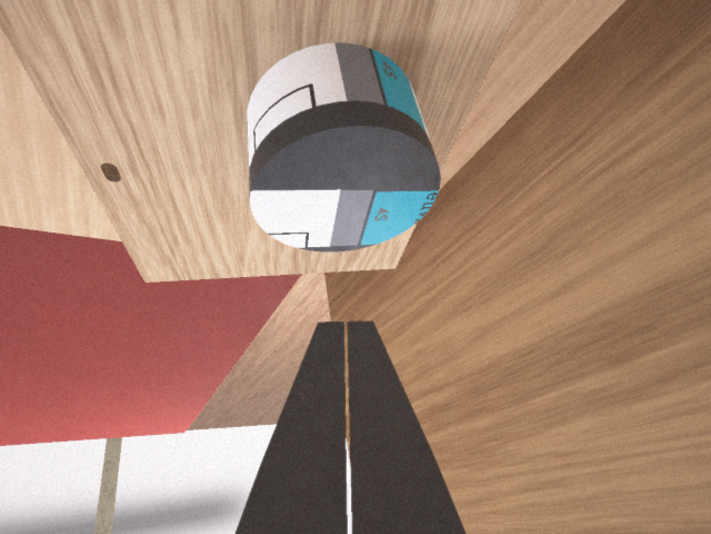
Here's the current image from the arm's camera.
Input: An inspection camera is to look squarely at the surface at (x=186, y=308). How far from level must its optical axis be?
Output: 90°
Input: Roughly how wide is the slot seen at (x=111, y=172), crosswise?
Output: 0.4 centimetres
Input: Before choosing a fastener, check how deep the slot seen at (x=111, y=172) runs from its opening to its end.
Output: 0.5 centimetres
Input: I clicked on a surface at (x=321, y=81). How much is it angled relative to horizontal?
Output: 90°
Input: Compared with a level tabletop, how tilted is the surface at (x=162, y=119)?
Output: 0°
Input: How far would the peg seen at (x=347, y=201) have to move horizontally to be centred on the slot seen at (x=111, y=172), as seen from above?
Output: 7.0 centimetres
